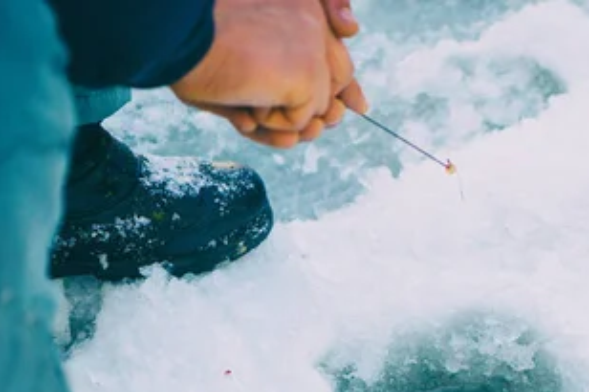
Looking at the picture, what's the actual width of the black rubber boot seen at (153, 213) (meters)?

0.10 m

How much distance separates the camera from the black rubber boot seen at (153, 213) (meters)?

1.24 m

